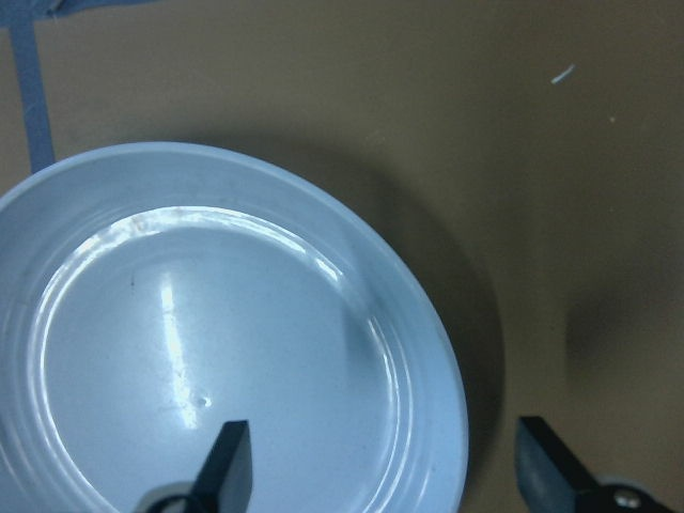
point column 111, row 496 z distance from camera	21 cm
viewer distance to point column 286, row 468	19 cm
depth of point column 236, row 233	18 cm
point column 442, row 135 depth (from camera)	17 cm
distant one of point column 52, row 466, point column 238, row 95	Point column 52, row 466
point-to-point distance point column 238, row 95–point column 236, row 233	5 cm
